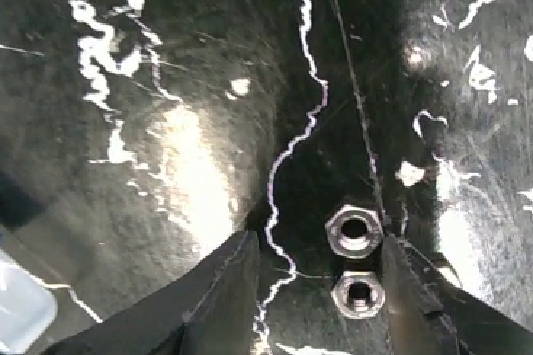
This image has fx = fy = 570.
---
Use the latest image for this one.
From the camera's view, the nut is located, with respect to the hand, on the right.
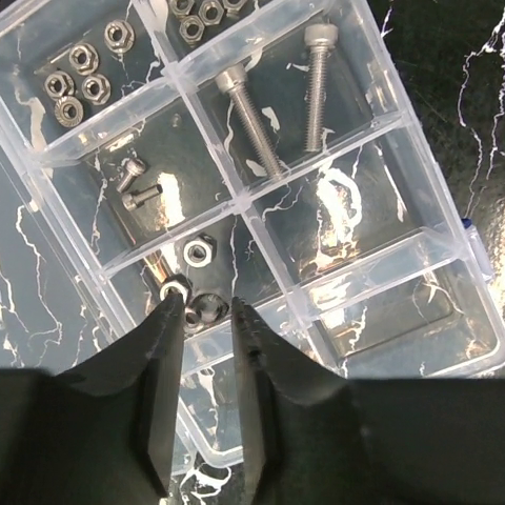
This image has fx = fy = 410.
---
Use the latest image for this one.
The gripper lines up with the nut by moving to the left.
